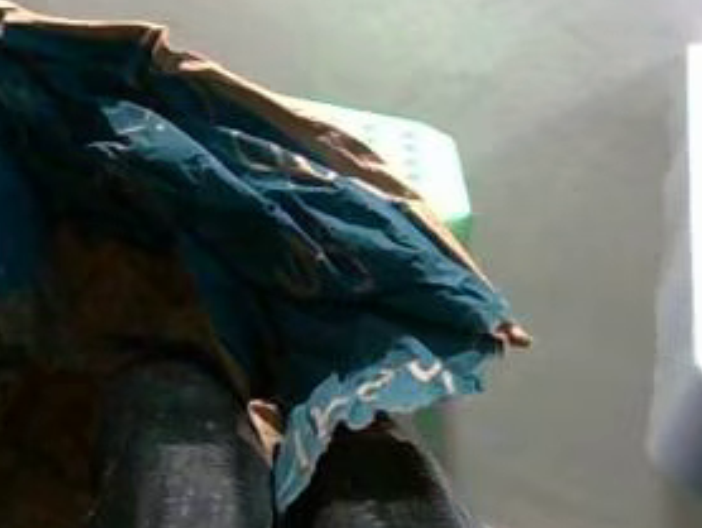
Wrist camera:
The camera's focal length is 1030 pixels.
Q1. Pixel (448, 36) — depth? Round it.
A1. Maybe 110 cm.

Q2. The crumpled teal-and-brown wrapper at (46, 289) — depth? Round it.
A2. Maybe 11 cm.

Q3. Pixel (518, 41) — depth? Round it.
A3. Maybe 109 cm.

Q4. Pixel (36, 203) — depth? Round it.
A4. Maybe 11 cm.

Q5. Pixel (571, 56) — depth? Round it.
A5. Maybe 108 cm.

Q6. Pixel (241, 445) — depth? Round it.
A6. Maybe 8 cm.

